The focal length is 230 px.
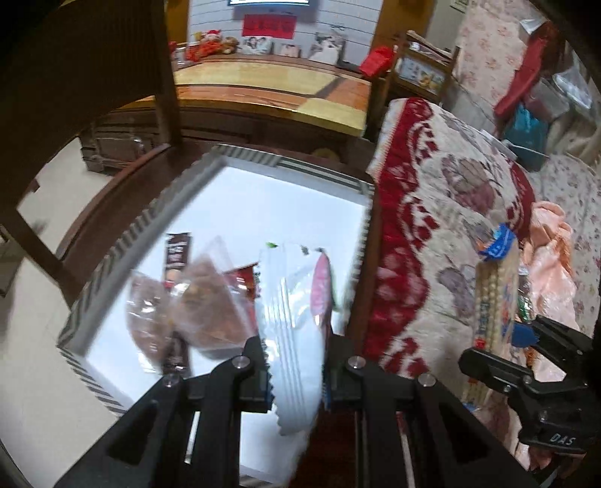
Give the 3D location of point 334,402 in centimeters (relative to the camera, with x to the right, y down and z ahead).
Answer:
(1.2, 4.9, 6.7)

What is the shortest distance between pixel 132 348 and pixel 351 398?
193 mm

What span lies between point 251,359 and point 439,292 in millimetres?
244

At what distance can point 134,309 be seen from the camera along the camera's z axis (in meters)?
0.144

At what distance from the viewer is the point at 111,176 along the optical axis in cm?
86.6

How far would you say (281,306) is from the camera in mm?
71

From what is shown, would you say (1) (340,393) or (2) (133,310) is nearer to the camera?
(1) (340,393)

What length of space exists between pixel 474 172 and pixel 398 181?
230 mm

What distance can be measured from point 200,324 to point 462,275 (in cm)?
33.1

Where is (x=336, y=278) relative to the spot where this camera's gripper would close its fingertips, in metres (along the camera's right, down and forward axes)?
(0.039, -0.015, 0.099)

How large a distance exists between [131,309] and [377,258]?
252 millimetres

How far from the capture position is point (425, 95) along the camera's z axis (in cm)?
96.7

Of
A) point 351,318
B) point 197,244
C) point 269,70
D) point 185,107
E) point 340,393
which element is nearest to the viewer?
point 340,393

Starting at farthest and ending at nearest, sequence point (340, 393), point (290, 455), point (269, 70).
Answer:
point (269, 70) > point (290, 455) > point (340, 393)

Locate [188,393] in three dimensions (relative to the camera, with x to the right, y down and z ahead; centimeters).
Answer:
(-3.9, 4.8, 6.5)

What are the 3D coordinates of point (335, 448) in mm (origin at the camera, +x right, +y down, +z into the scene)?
(33, 163, 146)

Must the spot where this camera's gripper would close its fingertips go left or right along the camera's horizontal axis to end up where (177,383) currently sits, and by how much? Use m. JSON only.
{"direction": "left", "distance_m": 0.041}

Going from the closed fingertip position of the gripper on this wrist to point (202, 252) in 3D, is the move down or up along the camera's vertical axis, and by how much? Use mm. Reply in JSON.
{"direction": "up", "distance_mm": 42}

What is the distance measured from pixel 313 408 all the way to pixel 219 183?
292 millimetres

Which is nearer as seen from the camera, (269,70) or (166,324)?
(166,324)

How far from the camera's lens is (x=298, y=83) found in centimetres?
62.8

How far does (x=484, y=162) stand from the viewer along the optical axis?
392mm

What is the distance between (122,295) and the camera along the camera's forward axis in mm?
183

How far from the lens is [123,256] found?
18.9cm

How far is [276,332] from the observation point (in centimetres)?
7.1

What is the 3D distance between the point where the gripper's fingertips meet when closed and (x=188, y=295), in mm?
85
